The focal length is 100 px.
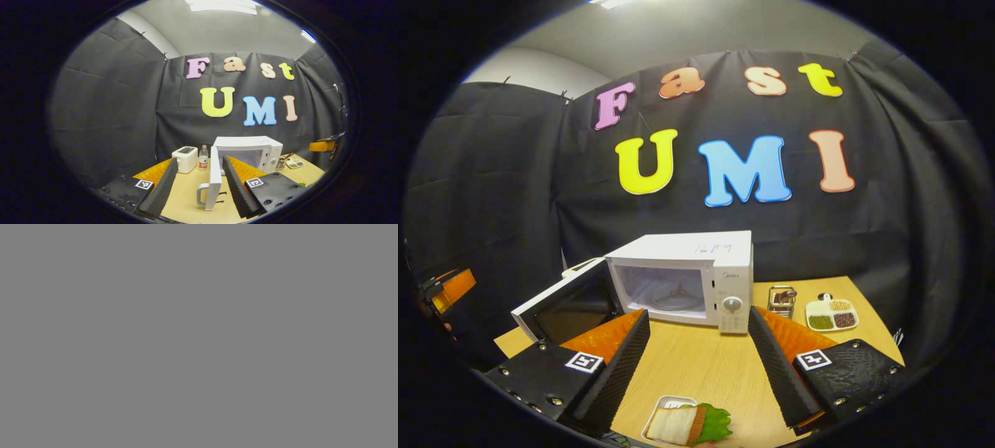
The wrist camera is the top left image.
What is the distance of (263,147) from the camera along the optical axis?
1.571 feet

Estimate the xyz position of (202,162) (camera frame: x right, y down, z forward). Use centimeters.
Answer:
(2.6, 42.1, 67.7)

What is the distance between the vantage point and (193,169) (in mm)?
693

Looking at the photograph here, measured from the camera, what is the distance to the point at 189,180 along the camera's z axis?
1.758ft

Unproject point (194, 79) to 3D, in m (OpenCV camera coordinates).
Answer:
(-0.051, -0.458, 1.099)

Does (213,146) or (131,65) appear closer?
(213,146)

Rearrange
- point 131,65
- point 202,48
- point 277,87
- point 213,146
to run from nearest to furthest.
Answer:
point 213,146 → point 131,65 → point 277,87 → point 202,48

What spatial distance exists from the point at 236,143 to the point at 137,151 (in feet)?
2.901

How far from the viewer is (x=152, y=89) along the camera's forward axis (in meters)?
1.021

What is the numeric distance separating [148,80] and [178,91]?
377mm

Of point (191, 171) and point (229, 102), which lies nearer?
point (191, 171)

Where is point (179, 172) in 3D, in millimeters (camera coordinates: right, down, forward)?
(-151, 517, 630)

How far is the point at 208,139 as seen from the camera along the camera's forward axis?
3.130ft

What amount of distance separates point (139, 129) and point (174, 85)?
0.700 m

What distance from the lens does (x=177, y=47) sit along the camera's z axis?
87.72 inches

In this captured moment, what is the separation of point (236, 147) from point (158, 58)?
1.467m

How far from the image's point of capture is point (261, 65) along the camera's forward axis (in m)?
0.931

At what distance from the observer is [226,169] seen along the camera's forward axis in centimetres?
11.5

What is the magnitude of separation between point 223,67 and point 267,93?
618mm

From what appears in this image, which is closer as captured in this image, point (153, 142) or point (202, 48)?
point (153, 142)

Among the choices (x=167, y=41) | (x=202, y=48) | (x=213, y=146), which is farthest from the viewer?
(x=202, y=48)

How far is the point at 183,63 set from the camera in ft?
3.931

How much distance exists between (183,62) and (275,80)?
1229 millimetres
